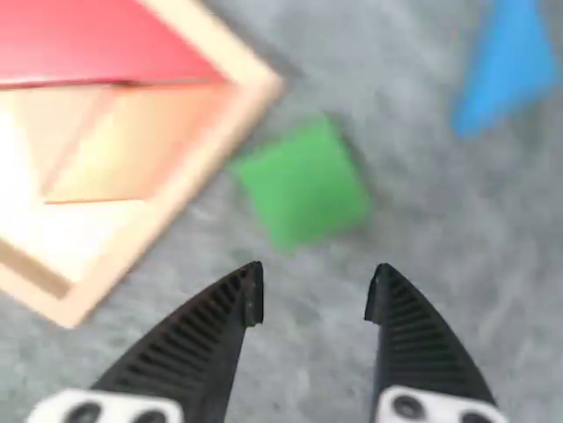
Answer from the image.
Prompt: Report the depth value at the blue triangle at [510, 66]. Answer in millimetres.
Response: 122 mm

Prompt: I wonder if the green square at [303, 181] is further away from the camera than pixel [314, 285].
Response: no

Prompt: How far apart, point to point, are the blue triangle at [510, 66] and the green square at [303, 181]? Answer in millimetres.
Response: 73 mm

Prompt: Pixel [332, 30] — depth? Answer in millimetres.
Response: 126 mm

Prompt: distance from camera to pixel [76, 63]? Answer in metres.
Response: 0.119 m

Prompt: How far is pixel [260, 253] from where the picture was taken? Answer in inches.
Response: 6.0 in

